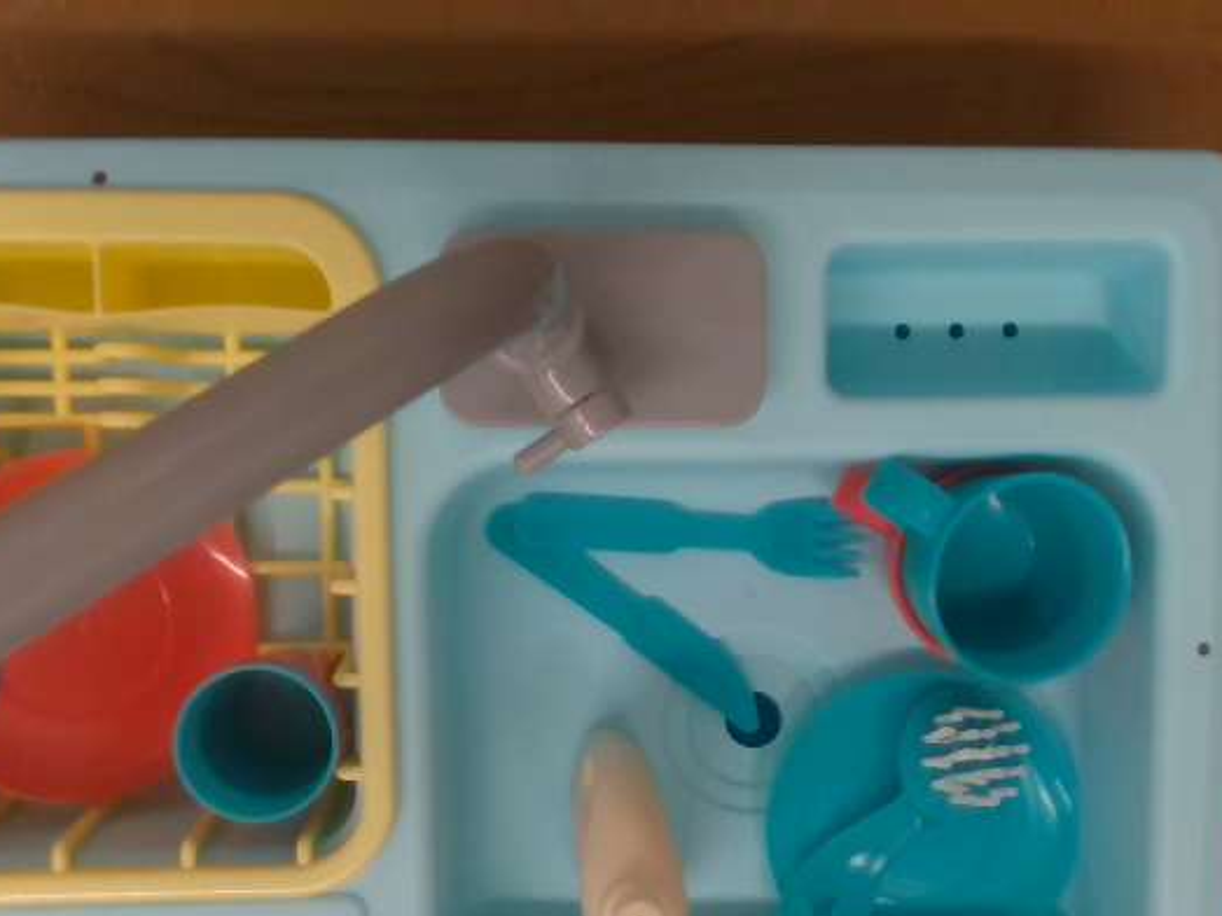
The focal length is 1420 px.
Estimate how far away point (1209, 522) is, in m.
0.393
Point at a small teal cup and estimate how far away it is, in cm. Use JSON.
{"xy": [1015, 573], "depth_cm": 43.1}
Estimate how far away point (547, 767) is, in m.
0.454
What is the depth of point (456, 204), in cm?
38.0
